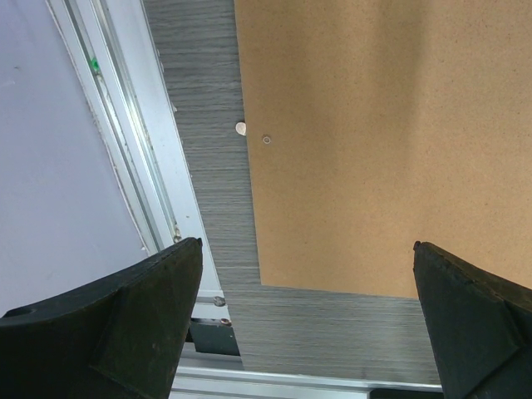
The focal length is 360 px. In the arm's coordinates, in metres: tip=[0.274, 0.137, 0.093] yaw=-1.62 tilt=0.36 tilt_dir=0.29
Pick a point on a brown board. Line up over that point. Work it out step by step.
Brown board: at (459, 125)
Going straight down, the gripper lands at: (325, 166)
Offset right in the picture ≈ 0.073 m
Offset up in the picture ≈ 0.030 m
Picture right, in the arm's axes = (cos(yaw), sin(yaw)) = (cos(-1.62), sin(-1.62)) = (-0.049, -0.999)
Picture up, in the arm's axes = (-sin(yaw), cos(yaw)) = (0.999, -0.049)
Move = offset right × picture right + offset up × picture up = 0.073 × (-0.049, -0.999) + 0.030 × (0.999, -0.049) = (0.026, -0.074) m
New position = tip + move = (0.274, 0.137) + (0.026, -0.074) = (0.300, 0.063) m
Length of the move = √(0.026² + (-0.074)²) = 0.078 m
Already lined up (within 0.02 m)? 0.078 ≥ 0.02, so no
